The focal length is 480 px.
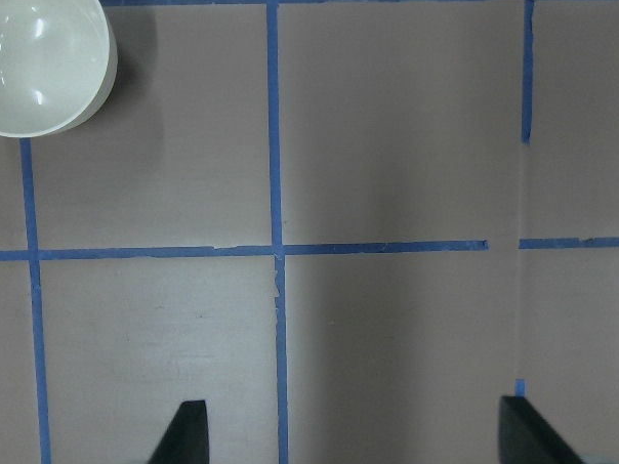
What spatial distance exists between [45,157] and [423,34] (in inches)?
15.06

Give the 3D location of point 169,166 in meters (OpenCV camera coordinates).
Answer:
(-0.136, -0.064, 0.463)

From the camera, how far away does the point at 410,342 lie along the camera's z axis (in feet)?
1.551

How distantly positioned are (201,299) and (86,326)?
11.7 cm

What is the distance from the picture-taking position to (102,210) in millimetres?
466

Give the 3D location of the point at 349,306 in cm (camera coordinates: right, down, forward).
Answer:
(4.0, 7.4, 47.1)

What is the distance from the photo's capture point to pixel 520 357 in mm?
473

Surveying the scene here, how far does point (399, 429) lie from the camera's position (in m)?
0.479

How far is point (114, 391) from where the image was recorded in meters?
0.477

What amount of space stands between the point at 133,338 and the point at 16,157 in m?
0.210

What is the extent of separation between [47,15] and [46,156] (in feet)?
0.428

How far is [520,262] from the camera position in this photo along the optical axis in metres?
0.466

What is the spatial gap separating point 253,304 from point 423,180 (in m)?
0.207

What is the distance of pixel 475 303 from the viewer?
47.0 cm

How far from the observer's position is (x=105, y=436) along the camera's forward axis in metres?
0.480

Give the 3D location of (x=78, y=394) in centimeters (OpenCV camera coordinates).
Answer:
(-23.2, 16.4, 47.7)

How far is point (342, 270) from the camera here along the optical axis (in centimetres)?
46.8

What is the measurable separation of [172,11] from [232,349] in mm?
332
